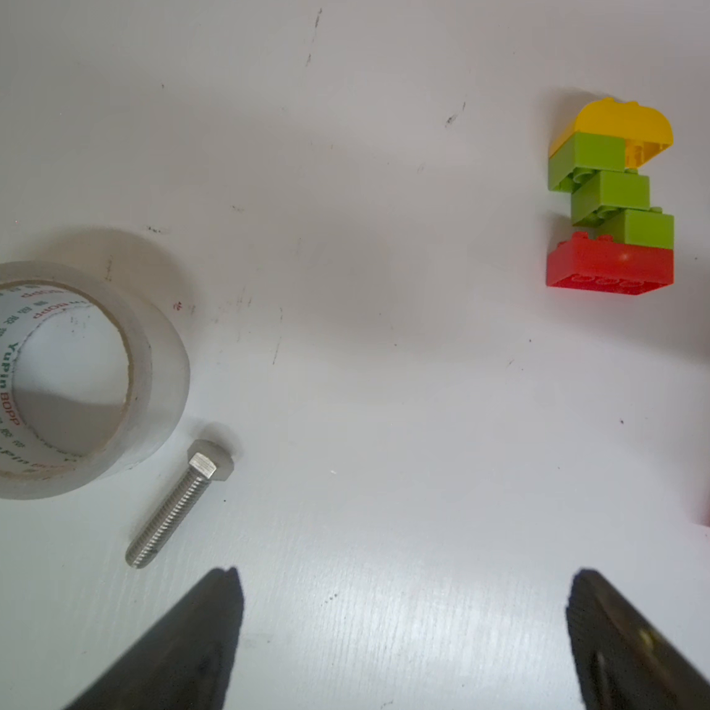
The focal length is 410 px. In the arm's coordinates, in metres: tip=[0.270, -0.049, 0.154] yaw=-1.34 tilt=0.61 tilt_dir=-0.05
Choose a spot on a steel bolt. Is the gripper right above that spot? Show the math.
Steel bolt: pixel (180, 503)
Where the gripper would land: (356, 480)
Gap right in the image ~ -0.090 m
Gap up in the image ~ -0.008 m
Image right, in the arm's axes = (cos(yaw), sin(yaw)) = (cos(-1.34), sin(-1.34)) = (0.229, -0.973)
Image up, in the arm's axes = (-sin(yaw), cos(yaw)) = (0.973, 0.229)
Move = gap right * image right + gap up * image up = -0.090 * (0.229, -0.973) + (-0.008) * (0.973, 0.229) = (-0.028, 0.086) m
New position = tip + move = (0.270, -0.049) + (-0.028, 0.086) = (0.242, 0.037) m
Length of the move = sqrt((-0.028)**2 + 0.086**2) = 0.090 m
Lined up (within 0.02 m)? 0.090 >= 0.02, so no
